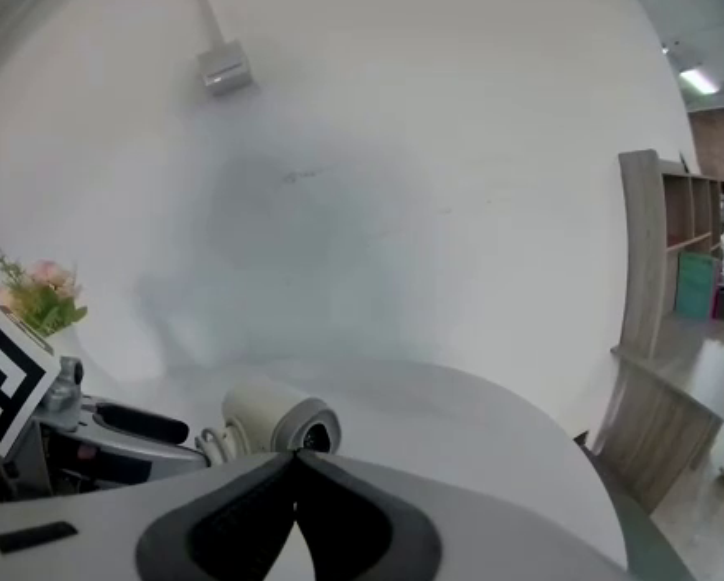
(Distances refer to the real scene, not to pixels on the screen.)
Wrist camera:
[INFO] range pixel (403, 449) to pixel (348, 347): 0.324 m
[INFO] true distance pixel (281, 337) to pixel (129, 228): 0.416 m
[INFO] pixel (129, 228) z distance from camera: 0.385 m
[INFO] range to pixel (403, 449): 0.204 m
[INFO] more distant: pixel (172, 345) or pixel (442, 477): pixel (172, 345)
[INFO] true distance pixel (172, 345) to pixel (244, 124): 0.498 m
